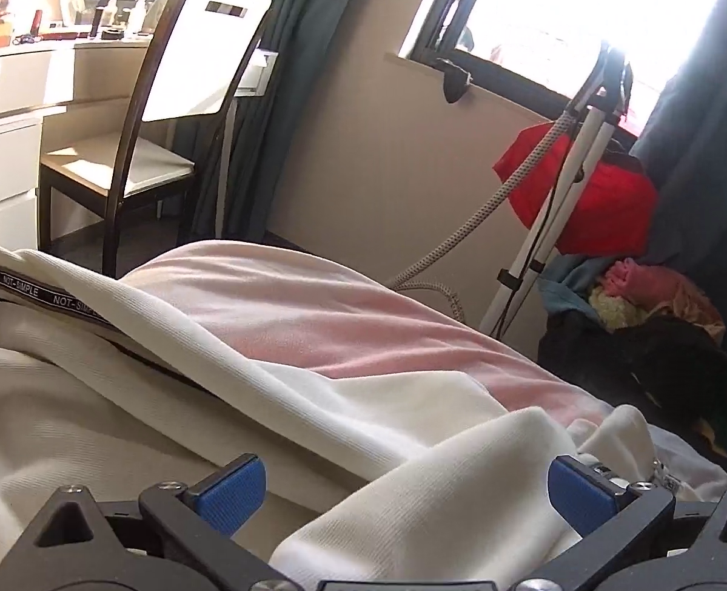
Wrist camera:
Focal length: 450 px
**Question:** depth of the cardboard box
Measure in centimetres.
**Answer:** This photo doesn't show any cardboard box.

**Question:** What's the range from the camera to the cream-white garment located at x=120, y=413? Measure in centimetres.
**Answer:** From the viewpoint of this photo, the cream-white garment located at x=120, y=413 is 22.7cm away.

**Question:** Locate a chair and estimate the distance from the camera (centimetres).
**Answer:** x=174, y=109, 97.9cm

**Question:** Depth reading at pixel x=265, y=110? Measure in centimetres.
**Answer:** Pixel x=265, y=110 sits 149.0cm from the camera.

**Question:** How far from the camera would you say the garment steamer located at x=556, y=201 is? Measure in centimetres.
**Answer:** As far as I can tell, the garment steamer located at x=556, y=201 is 79.5cm from the camera.

